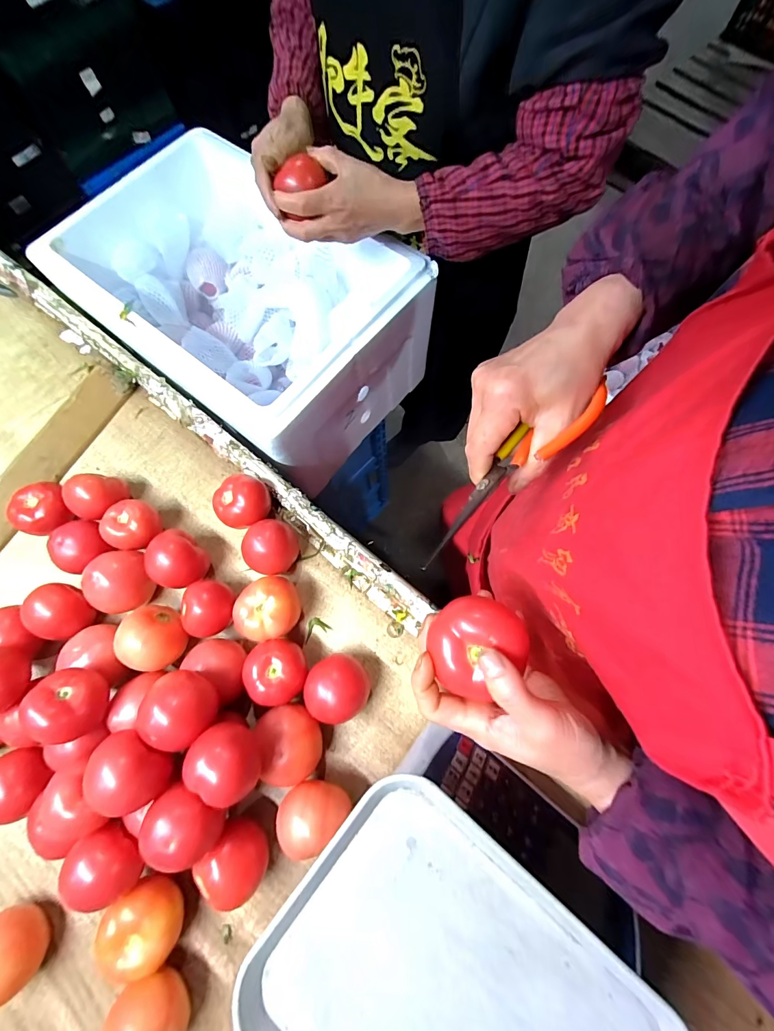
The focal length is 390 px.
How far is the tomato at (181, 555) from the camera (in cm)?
46.0
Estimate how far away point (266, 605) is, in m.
0.41
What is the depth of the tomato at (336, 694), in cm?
41.9
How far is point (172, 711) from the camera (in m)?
0.34
